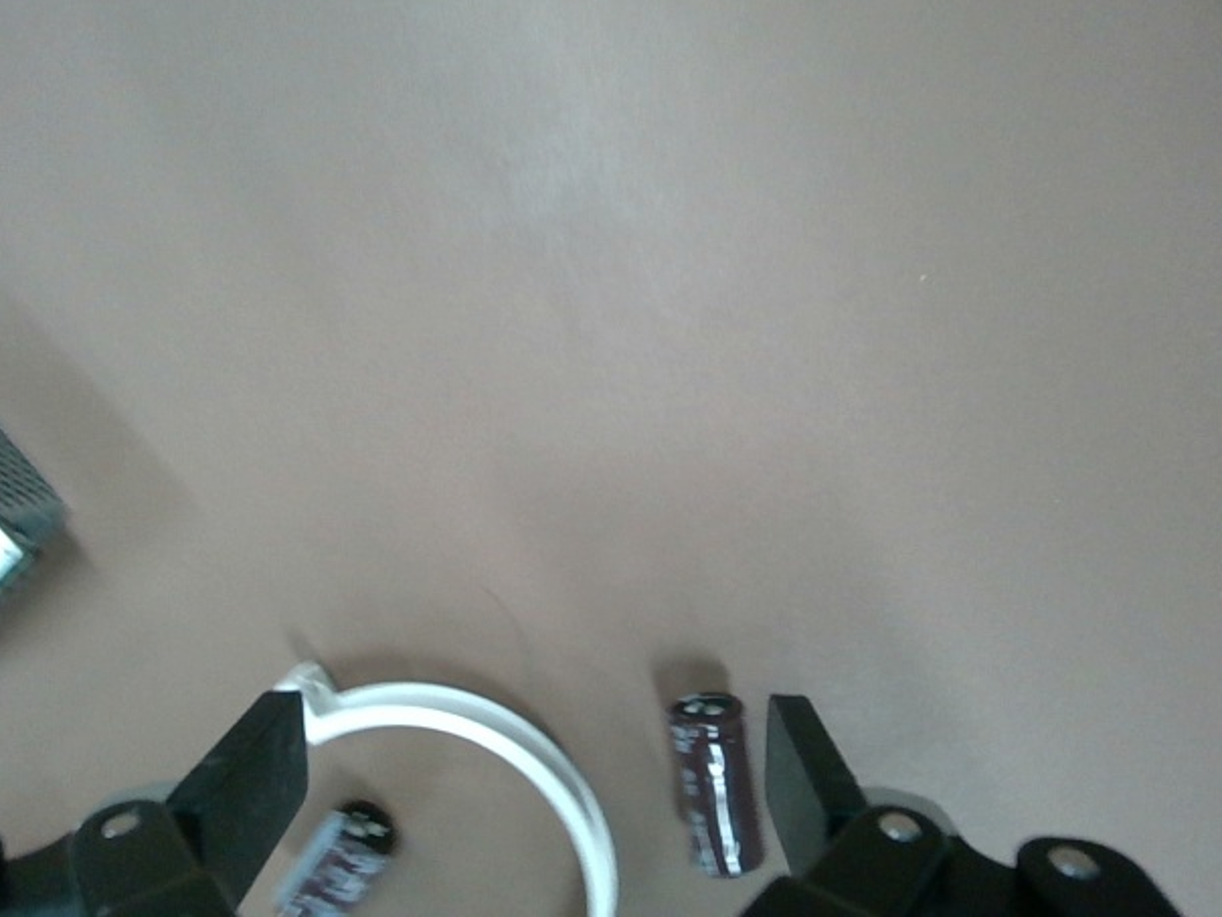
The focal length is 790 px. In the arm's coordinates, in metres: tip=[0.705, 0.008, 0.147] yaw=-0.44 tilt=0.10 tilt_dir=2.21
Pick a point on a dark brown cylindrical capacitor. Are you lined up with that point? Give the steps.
Dark brown cylindrical capacitor: pixel (707, 723)
Where the gripper would land: (593, 576)
Gap right in the image ≈ 0.044 m
Gap up in the image ≈ -0.051 m
Image right, in the arm's axes = (cos(yaw), sin(yaw)) = (cos(-0.44), sin(-0.44)) = (0.905, -0.426)
Image up, in the arm's axes = (-sin(yaw), cos(yaw)) = (0.426, 0.905)
Move = gap right × image right + gap up × image up = 0.044 × (0.905, -0.426) + (-0.051) × (0.426, 0.905) = (0.018, -0.065) m
New position = tip + move = (0.705, 0.008) + (0.018, -0.065) = (0.723, -0.057) m
Distance to move = √(0.018² + (-0.065)²) = 0.067 m
Lined up (within 0.02 m)? 0.067 ≥ 0.02, so no
